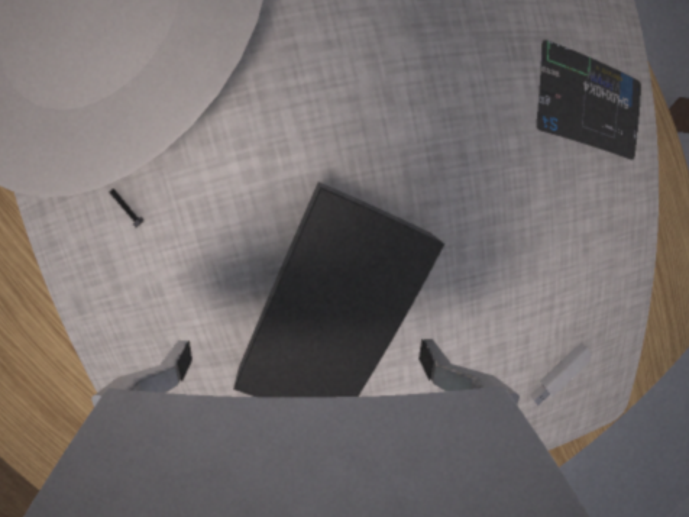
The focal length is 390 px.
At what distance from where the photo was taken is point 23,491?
0.880m

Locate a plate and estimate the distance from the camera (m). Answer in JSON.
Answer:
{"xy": [90, 45], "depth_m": 0.148}

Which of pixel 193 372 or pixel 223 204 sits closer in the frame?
pixel 223 204

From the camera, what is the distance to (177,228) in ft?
0.616

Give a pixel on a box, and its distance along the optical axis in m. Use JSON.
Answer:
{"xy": [336, 300], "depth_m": 0.184}

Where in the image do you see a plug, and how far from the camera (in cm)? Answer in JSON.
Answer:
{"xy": [562, 374], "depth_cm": 23.5}

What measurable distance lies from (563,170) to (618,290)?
0.104m

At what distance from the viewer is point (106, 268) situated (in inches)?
7.45

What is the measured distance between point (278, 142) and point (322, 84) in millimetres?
36

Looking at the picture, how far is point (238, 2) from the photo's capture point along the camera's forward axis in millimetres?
141

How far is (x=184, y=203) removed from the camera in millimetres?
185

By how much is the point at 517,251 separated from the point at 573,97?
9.8 centimetres

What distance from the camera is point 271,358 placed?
19.0cm

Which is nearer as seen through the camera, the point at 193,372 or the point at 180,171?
the point at 180,171

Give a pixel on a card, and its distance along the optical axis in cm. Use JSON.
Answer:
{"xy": [588, 100], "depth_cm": 18.9}

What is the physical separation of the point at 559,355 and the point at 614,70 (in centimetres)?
19.2

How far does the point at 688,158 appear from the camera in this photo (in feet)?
3.963

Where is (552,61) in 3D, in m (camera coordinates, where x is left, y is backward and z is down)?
(-0.120, -0.180, -0.110)

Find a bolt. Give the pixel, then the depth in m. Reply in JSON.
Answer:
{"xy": [126, 209], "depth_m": 0.177}

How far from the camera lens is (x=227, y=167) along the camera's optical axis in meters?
0.182

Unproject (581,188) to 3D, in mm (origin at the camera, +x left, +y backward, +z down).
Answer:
(-145, -206, -43)
